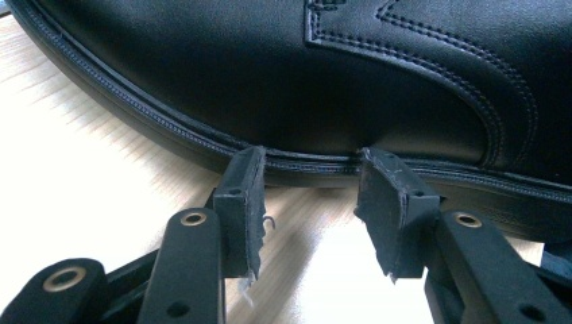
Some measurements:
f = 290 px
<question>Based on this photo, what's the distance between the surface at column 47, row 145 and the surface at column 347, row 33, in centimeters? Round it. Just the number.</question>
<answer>13</answer>
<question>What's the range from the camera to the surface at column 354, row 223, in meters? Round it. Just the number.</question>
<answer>0.14</answer>
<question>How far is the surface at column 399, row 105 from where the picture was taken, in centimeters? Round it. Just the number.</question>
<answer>9</answer>
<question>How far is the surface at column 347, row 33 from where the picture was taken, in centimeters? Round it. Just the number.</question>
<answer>9</answer>
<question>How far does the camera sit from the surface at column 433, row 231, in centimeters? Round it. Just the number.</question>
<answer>7</answer>
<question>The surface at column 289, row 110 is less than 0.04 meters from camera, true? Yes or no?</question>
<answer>no</answer>
